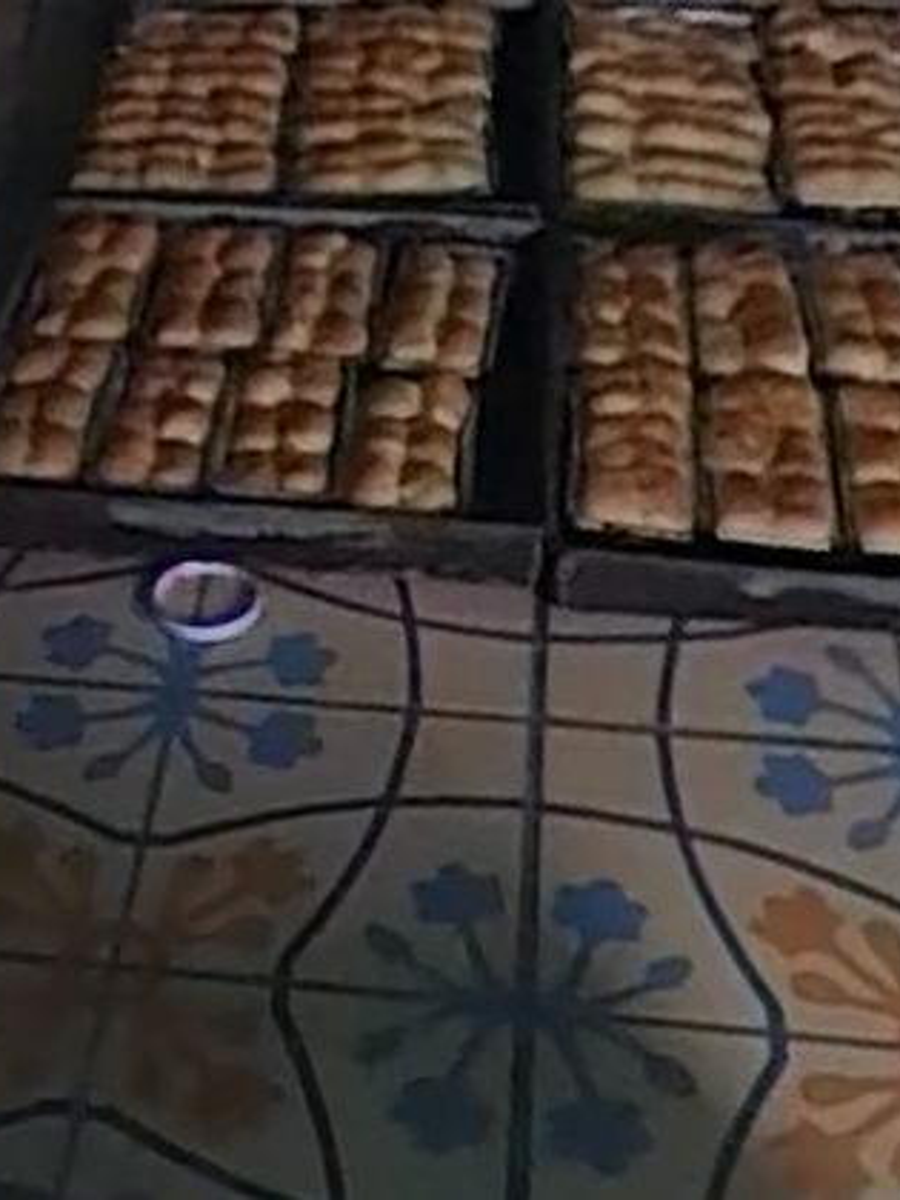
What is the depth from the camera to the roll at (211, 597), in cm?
150.3
